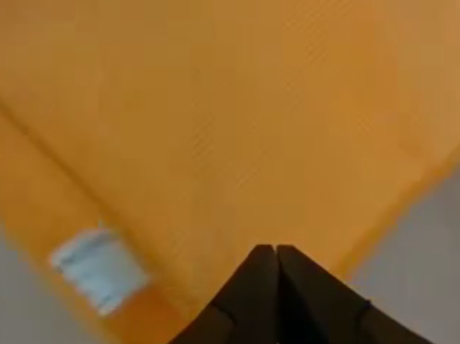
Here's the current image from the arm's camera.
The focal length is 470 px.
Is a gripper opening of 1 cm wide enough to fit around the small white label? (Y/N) N.
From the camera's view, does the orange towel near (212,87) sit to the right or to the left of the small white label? Right.
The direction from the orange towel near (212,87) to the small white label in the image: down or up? Down.
